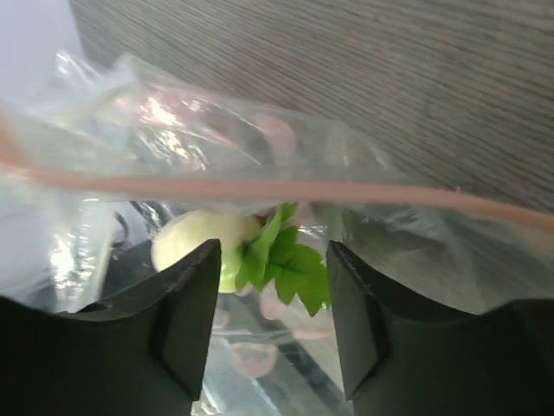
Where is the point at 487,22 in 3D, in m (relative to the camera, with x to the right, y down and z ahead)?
(0.052, -0.046, 0.083)

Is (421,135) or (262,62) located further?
(262,62)

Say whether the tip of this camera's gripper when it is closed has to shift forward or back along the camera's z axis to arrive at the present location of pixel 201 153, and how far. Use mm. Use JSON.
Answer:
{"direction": "forward", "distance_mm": 57}

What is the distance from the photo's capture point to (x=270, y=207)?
0.535 feet

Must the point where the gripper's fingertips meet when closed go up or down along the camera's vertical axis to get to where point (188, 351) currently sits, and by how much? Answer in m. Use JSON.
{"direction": "down", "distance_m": 0.023}

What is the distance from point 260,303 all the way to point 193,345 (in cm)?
17.6

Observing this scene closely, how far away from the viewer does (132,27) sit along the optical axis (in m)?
0.265

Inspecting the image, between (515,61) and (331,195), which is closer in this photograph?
(515,61)

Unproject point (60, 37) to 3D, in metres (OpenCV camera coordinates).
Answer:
(-0.300, -0.233, 0.461)

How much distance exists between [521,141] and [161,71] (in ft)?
0.788

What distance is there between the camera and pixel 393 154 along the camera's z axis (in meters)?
0.120

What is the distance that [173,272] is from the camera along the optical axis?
10.2 cm

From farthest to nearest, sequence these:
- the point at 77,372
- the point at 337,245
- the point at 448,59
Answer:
the point at 337,245 → the point at 448,59 → the point at 77,372

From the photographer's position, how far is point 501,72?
84 millimetres

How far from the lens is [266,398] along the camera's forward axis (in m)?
0.358

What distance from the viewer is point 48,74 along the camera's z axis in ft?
1.562

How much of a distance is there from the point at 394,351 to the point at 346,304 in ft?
0.134

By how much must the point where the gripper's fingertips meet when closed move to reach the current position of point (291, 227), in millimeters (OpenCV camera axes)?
(9, -9, 9)

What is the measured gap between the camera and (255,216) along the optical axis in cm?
16.8

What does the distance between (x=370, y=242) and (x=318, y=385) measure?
0.162 m

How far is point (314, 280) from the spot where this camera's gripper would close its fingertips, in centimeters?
2.4

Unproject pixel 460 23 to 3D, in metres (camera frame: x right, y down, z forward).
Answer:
(0.047, -0.048, 0.088)

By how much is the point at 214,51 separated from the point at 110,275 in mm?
262

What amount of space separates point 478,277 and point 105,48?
0.386 m

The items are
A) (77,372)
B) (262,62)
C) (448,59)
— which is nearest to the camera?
(77,372)

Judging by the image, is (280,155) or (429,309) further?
(280,155)

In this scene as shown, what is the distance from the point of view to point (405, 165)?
0.117 metres
